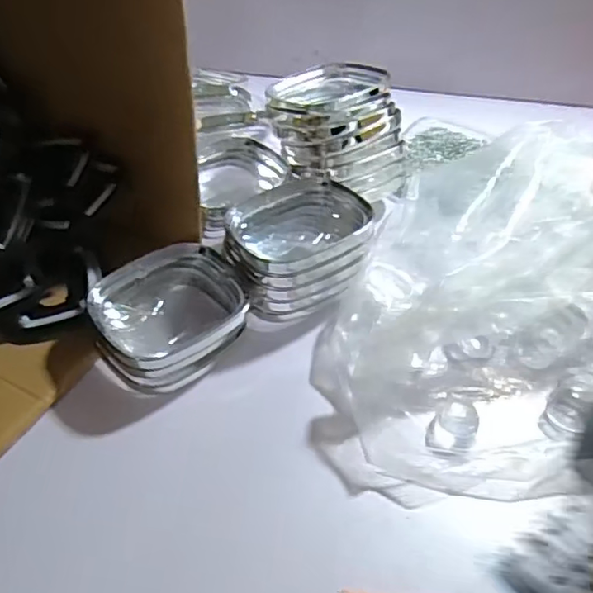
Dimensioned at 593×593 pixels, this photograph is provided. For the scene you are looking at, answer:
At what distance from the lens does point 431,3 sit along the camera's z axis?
2.546 feet

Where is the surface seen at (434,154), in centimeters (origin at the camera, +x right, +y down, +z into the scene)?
(16.1, -16.7, 67.7)

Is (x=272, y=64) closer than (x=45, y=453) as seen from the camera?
No

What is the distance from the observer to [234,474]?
16.66 inches

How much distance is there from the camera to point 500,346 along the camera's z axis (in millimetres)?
499

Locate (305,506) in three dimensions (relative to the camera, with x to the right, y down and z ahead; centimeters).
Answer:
(0.7, 14.7, 40.4)

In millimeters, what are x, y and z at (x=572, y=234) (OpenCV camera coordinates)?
(213, -48, 447)

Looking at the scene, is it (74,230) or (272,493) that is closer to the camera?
(272,493)

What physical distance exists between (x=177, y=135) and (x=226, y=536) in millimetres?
308

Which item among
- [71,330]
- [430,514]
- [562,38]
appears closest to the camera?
[430,514]

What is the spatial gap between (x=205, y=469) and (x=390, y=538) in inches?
5.52

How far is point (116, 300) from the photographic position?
18.27 inches

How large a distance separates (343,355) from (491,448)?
0.443ft

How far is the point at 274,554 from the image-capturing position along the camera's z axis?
1.291 feet

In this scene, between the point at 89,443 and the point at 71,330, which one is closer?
the point at 89,443

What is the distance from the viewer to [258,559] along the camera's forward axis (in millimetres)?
394

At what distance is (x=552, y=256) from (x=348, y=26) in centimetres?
49.8

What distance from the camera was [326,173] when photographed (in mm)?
566

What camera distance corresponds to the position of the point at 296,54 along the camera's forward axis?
80.6 centimetres

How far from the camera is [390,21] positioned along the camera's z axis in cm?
78.8

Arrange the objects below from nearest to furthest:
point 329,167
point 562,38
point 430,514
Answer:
point 430,514, point 329,167, point 562,38

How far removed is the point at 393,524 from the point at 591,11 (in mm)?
692

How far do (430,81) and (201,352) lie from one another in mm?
583
